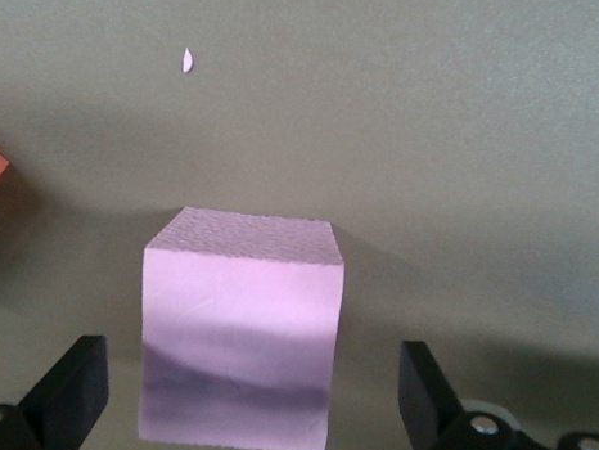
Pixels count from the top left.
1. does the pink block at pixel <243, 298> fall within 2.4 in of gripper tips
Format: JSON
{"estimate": true}
